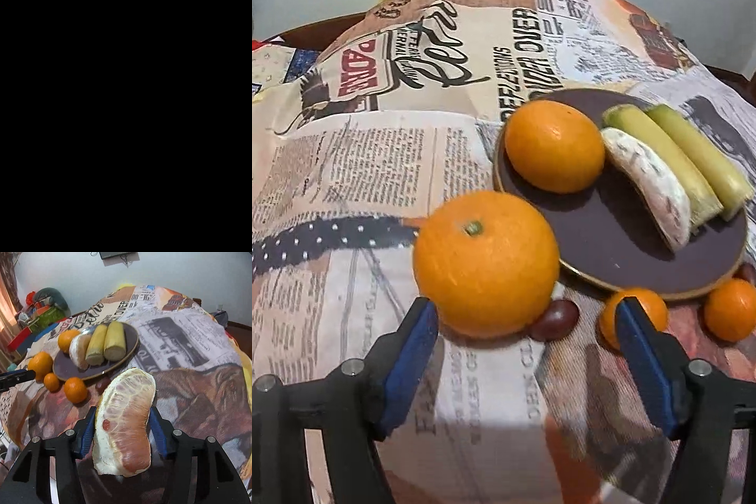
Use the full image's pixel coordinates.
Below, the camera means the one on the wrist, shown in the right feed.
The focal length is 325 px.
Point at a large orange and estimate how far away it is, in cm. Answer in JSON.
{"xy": [487, 262], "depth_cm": 12.1}
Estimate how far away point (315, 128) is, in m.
0.210
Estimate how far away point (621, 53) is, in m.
0.421
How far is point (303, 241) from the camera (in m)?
0.154
